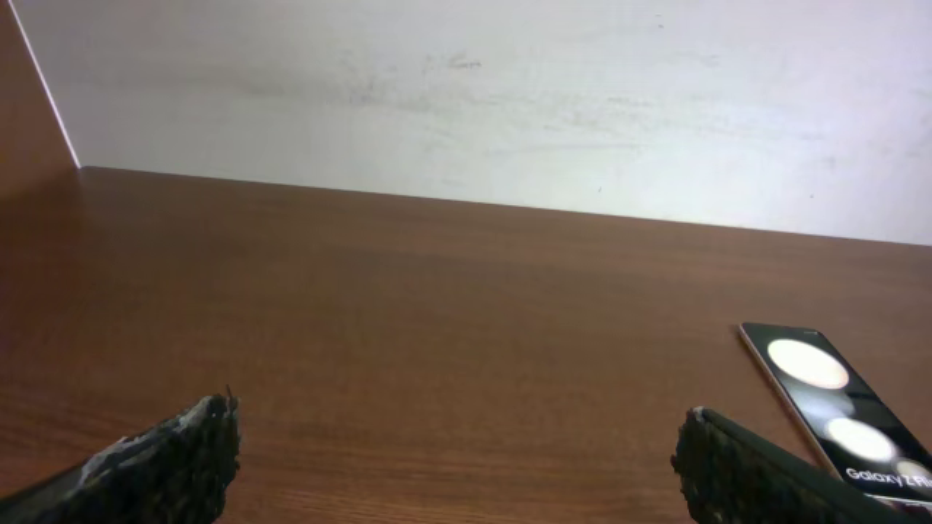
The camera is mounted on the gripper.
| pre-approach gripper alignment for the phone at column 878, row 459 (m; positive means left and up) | [-0.265, -0.173] |
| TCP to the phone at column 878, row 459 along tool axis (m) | 0.145 |
